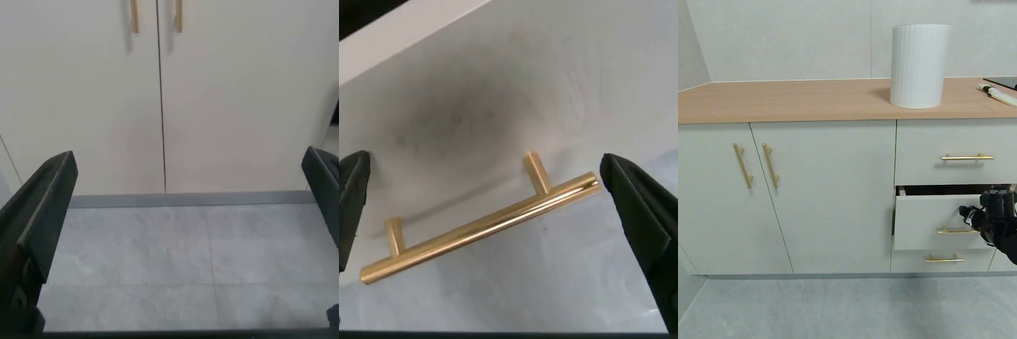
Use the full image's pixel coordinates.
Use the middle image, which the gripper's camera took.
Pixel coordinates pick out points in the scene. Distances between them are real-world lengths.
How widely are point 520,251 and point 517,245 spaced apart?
0.039ft

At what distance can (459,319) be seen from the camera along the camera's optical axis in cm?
56.7

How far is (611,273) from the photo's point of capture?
542 millimetres

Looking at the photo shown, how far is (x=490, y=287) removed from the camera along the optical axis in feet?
1.89

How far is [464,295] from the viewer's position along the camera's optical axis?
580 millimetres

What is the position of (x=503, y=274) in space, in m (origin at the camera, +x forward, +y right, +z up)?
(0.579, -0.011, -0.196)

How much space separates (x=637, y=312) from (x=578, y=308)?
0.09 meters

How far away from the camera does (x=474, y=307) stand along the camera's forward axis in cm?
57.0

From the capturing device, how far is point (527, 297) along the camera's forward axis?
0.56m

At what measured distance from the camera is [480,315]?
0.56 metres

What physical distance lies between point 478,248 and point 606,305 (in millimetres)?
239

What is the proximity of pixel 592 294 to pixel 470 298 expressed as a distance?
8.57 inches

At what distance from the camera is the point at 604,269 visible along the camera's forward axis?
1.793 ft

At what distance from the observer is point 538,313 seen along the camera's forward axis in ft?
1.79

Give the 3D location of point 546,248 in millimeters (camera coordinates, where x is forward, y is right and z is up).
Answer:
(578, 68, -146)

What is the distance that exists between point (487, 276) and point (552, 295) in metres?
0.12

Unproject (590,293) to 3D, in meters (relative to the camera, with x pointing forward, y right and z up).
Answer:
(0.540, 0.135, -0.208)

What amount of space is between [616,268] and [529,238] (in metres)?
0.15
